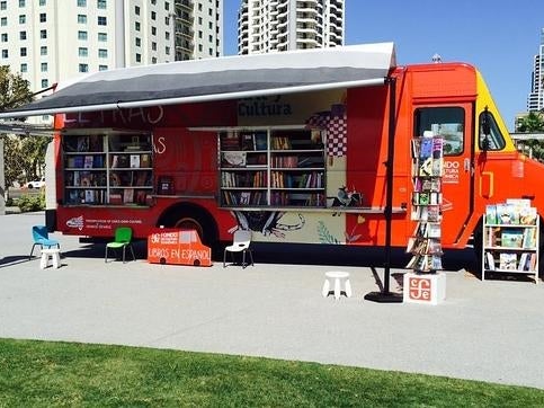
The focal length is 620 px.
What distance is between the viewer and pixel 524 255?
375 inches

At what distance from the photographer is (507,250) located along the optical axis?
9.63 meters

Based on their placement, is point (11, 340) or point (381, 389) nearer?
point (381, 389)

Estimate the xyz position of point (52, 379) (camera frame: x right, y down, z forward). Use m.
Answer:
(-1.70, 1.35, 4.75)

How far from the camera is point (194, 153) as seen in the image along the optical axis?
11335mm

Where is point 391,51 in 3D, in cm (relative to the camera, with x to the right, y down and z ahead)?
(192, -246, 996)

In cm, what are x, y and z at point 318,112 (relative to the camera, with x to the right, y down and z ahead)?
(79, -157, 1055)

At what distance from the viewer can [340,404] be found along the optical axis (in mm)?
4269

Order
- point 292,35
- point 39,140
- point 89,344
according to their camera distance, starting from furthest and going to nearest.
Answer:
point 39,140
point 292,35
point 89,344

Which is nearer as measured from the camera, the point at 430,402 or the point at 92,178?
the point at 430,402

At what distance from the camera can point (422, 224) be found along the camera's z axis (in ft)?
26.3

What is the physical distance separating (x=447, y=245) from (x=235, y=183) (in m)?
3.90

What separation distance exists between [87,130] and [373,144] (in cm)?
552

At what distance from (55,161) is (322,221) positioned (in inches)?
223

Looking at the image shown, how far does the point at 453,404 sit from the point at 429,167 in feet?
13.4

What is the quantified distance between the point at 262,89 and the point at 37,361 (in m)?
4.88

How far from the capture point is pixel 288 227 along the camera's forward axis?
10752 millimetres

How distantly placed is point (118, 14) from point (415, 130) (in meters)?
9.07

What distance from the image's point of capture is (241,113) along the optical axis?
36.5 feet

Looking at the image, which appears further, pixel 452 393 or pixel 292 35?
pixel 292 35

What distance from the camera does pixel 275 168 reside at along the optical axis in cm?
1114

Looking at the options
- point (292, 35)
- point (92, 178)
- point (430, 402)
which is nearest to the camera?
point (430, 402)

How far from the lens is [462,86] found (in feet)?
32.2
